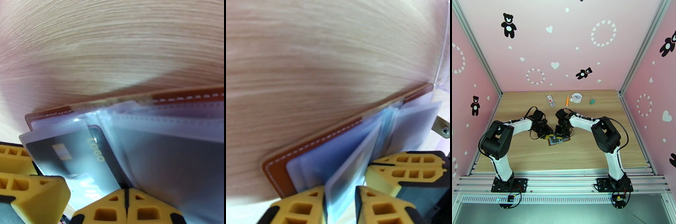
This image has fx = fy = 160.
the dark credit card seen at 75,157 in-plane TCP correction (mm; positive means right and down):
-29, -28
